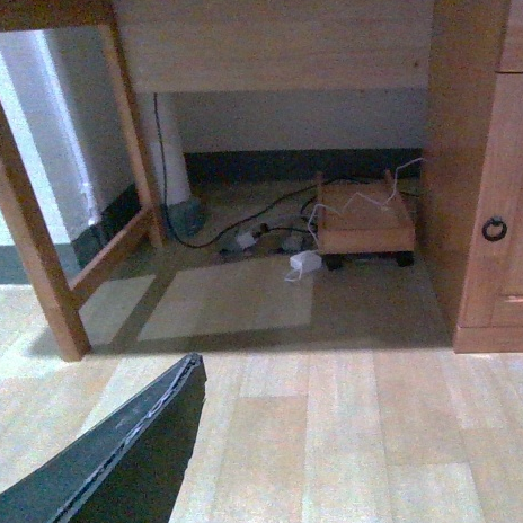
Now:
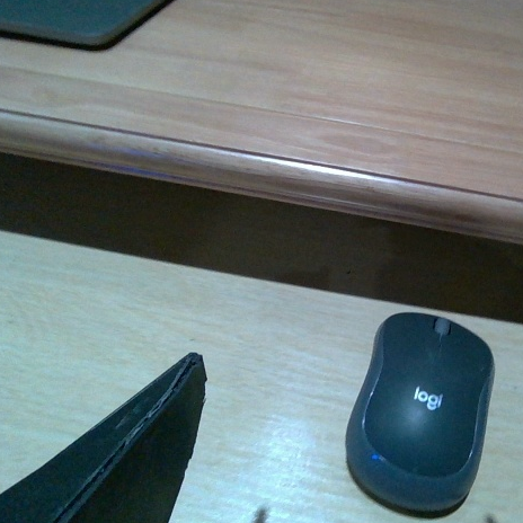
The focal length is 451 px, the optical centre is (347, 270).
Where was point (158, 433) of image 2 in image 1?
on the gripper
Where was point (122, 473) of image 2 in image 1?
on the gripper
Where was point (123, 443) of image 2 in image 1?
on the gripper
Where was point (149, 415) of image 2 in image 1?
on the gripper
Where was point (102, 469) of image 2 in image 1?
on the gripper
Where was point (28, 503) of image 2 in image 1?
on the gripper
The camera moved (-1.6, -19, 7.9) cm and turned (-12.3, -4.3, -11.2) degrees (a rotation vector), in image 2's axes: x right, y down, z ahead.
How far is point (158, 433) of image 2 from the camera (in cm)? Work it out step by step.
Same point in image 1: it moves with the camera, so can't triangulate
Estimated depth ≈ 8.0 cm
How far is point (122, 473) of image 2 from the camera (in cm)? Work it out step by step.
Same point in image 1: it moves with the camera, so can't triangulate
Estimated depth ≈ 7.0 cm
